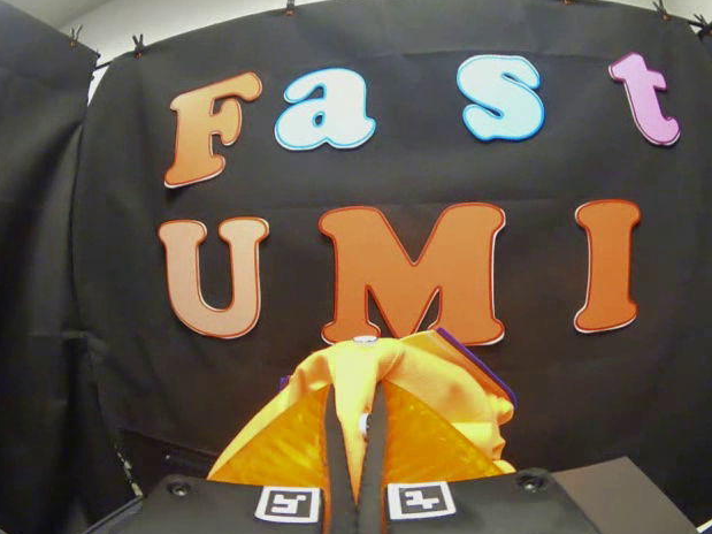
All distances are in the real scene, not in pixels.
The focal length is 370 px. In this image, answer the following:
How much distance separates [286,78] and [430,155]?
44.0 centimetres

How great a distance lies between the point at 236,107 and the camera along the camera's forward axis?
83.3 cm

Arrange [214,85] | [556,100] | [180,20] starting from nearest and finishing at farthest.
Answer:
[556,100], [214,85], [180,20]

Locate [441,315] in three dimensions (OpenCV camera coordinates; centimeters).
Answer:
(16.7, 11.3, 71.6)

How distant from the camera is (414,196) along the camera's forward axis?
72.7 cm

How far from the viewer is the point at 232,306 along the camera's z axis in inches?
32.02

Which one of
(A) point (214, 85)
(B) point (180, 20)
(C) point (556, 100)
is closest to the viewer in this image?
(C) point (556, 100)

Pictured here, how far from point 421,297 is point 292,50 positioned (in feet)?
2.571

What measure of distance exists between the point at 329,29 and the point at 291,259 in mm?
702

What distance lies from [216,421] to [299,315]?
42.3cm

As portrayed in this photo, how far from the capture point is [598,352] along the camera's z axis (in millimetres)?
651

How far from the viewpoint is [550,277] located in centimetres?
67.4

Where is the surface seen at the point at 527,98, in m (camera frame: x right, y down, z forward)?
(0.388, -0.420, 0.681)

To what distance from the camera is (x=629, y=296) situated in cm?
63.6

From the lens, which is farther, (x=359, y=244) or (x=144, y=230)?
(x=144, y=230)

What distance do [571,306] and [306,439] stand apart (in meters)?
0.722

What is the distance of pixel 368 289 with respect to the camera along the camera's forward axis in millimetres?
745

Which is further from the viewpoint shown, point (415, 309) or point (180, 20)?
point (180, 20)

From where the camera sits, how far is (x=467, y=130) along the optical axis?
28.00 inches

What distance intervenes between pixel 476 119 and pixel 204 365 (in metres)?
0.919

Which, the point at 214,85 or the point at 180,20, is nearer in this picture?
the point at 214,85

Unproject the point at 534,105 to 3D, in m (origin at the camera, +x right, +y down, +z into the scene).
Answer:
(0.401, -0.399, 0.678)

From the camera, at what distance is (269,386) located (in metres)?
0.798
